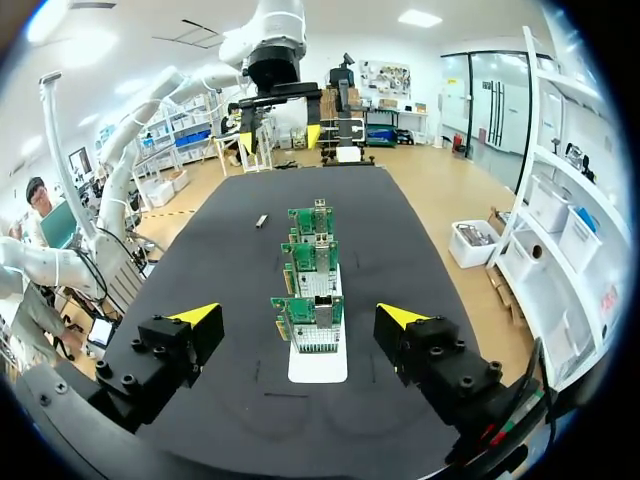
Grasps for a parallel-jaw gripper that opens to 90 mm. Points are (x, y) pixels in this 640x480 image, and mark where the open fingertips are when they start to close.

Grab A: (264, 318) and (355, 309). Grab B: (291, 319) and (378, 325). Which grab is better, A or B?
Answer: A

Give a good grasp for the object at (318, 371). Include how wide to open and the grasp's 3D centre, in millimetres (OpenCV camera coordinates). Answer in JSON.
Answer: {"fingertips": [[268, 312], [352, 317]], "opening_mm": 81, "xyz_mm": [0, 77, 190]}

